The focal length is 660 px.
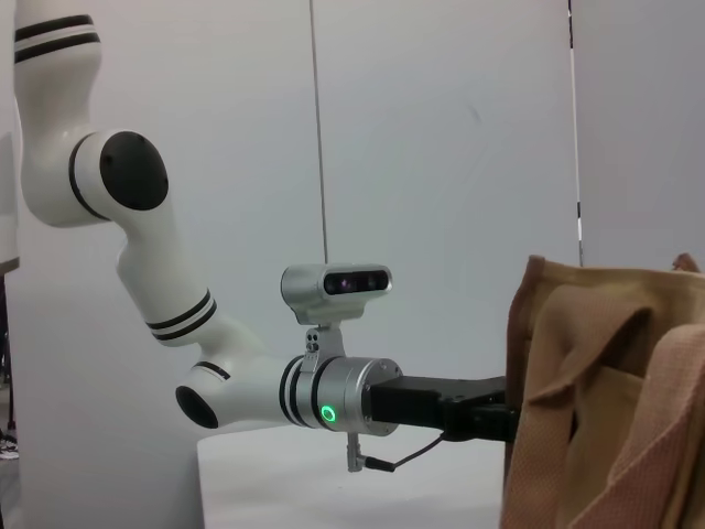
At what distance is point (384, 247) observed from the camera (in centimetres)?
95.8

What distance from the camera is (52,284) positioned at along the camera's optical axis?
803 mm

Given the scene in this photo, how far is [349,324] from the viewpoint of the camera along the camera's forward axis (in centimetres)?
94.8

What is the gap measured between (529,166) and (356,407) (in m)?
0.60

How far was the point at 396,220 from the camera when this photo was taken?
37.84 inches

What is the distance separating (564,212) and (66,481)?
0.78m

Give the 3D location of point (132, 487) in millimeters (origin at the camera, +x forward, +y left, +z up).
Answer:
(835, 281, -274)

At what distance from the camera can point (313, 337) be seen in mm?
594

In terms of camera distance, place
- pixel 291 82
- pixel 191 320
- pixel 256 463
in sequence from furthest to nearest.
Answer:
pixel 291 82
pixel 256 463
pixel 191 320

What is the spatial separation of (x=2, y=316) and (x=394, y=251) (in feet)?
1.66

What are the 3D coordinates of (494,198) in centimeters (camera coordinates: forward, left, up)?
(99.9, -20.1, 10.2)

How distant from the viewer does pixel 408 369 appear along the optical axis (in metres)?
0.97

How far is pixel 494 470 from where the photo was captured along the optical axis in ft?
2.40

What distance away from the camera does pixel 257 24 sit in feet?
2.96

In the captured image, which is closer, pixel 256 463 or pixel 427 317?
pixel 256 463

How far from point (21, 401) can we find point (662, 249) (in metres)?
0.83

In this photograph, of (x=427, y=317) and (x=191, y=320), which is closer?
(x=191, y=320)

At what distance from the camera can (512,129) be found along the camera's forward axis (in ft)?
3.29

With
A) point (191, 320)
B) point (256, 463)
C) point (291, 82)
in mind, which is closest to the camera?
point (191, 320)

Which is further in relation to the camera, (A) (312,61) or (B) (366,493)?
(A) (312,61)

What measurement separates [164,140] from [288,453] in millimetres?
429

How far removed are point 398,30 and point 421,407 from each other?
62.6 cm

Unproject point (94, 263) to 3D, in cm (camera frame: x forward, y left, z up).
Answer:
(81.5, 32.2, 0.3)
